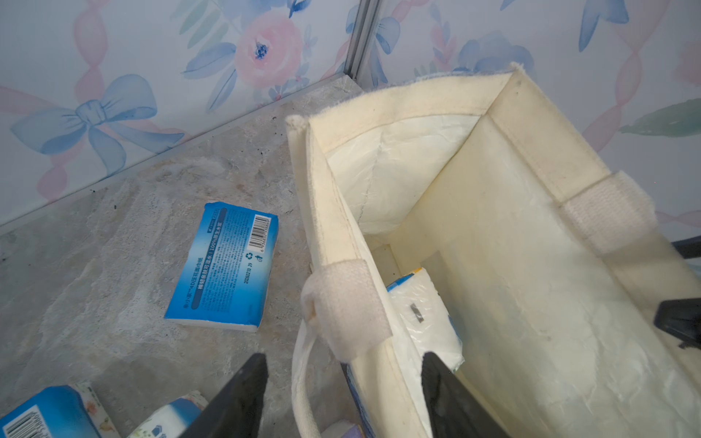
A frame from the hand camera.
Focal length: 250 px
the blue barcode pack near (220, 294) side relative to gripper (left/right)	left
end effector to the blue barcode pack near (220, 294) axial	13.9 cm
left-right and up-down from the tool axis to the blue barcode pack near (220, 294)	13.3 cm to the left; 9.3 cm down
